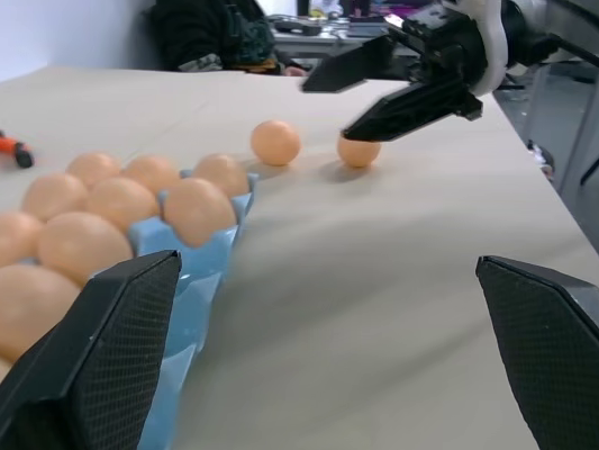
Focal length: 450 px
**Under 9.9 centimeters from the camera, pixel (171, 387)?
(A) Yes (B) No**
(B)

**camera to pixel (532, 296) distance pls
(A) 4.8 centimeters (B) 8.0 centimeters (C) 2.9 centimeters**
(B)

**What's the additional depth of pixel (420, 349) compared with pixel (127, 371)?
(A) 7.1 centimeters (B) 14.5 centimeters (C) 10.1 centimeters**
(B)

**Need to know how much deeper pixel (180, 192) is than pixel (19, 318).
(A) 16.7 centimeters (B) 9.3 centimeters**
(B)

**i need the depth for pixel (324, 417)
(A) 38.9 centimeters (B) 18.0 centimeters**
(B)

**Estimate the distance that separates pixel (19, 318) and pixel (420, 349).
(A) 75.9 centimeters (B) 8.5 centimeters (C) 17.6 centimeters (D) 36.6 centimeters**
(C)

